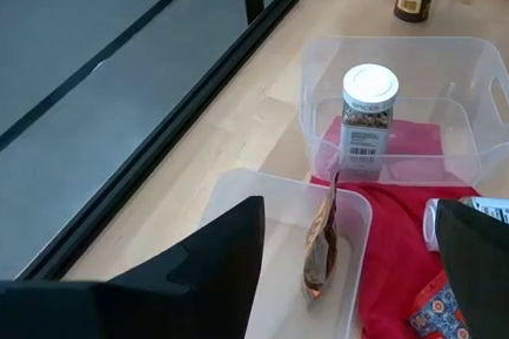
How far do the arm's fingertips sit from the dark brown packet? 17.9 centimetres
